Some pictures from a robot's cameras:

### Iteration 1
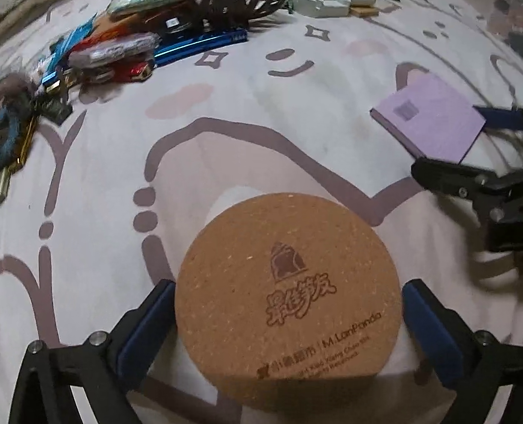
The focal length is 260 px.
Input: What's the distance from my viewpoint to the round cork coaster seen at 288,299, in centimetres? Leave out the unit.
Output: 9.8
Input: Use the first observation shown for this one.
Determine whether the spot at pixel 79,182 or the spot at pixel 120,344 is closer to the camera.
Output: spot at pixel 120,344

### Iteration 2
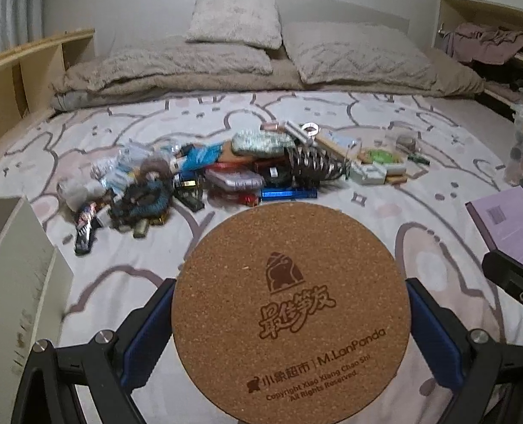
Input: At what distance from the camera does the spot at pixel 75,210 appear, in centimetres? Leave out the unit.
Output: 33.0
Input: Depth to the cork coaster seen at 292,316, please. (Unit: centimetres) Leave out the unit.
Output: 9.1
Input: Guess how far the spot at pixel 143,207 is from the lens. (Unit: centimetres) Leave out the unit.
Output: 33.7
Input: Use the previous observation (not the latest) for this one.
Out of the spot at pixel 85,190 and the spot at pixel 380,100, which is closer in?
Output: spot at pixel 85,190

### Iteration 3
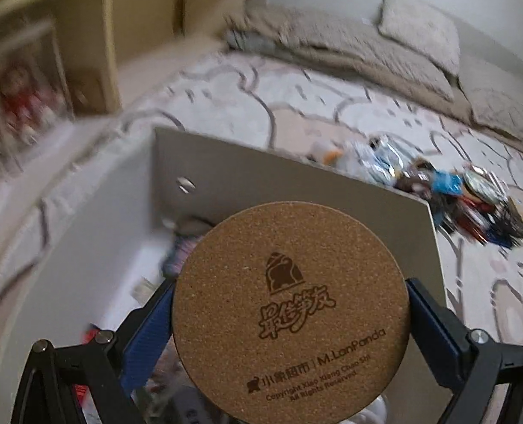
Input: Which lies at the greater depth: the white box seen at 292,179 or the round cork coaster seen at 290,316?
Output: white box
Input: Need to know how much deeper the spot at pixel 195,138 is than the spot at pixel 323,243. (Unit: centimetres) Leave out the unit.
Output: 11.3
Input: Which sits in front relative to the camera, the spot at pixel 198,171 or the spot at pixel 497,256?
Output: spot at pixel 198,171

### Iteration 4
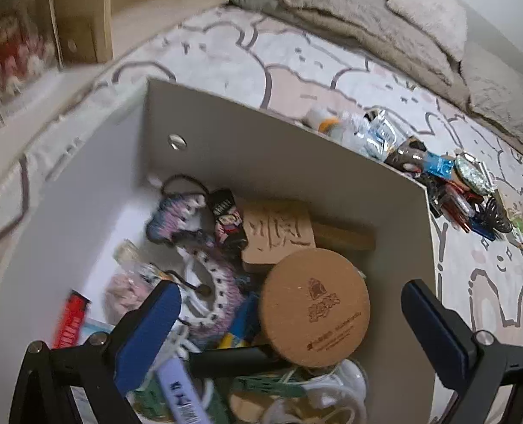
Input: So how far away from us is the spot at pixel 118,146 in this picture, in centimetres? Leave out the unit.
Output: 18.6
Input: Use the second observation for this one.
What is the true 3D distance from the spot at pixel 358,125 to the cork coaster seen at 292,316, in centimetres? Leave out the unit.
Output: 63.1
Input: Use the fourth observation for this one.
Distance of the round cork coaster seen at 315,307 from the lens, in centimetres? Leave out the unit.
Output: 18.8
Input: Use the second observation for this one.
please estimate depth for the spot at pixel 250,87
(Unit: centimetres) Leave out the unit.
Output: 82.6
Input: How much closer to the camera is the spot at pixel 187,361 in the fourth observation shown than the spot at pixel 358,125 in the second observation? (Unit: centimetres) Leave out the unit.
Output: 44.7
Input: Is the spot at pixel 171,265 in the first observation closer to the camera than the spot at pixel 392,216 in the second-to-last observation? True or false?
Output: True.
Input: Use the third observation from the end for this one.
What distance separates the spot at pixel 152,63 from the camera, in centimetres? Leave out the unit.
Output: 74.3
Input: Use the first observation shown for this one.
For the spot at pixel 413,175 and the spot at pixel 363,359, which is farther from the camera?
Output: spot at pixel 413,175
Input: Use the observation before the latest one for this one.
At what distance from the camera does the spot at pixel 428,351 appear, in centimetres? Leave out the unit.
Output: 7.3
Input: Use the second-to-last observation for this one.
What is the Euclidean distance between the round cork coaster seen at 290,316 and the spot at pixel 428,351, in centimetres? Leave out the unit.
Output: 5.5
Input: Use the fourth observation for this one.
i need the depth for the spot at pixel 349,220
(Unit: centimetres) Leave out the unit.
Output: 26.1
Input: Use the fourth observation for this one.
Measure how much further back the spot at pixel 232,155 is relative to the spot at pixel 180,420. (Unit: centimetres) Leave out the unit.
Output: 10.2
